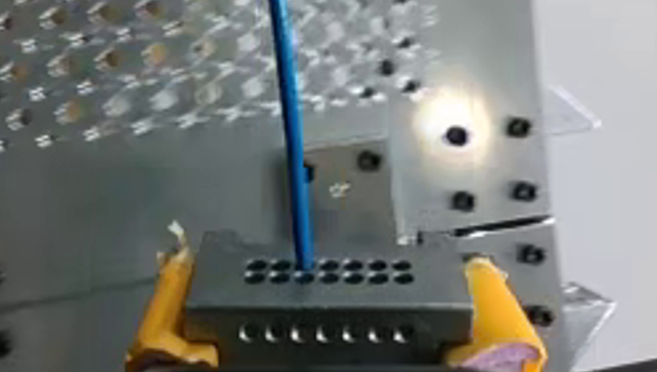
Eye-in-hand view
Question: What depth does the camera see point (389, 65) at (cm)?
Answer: 36.0

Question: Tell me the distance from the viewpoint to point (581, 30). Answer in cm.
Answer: 39.5

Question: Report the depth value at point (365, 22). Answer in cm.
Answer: 35.6

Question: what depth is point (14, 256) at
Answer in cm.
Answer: 34.5

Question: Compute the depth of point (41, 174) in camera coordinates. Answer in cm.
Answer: 34.3

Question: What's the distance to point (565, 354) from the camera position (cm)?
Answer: 38.4

